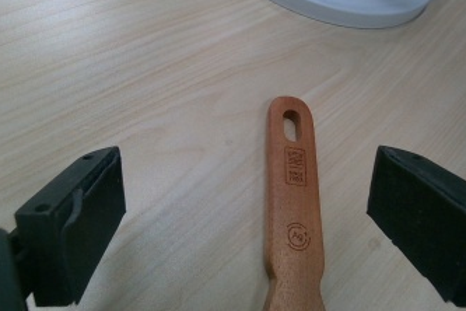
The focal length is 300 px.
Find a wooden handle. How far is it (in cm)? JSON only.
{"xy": [294, 254], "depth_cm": 12.8}
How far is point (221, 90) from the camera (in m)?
0.17
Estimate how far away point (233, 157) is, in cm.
15.5
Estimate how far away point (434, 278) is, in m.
0.07
